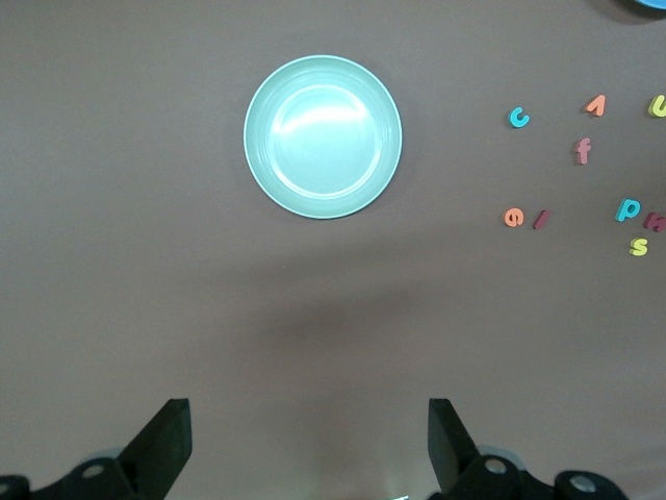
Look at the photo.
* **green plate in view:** yes
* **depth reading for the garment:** no garment visible
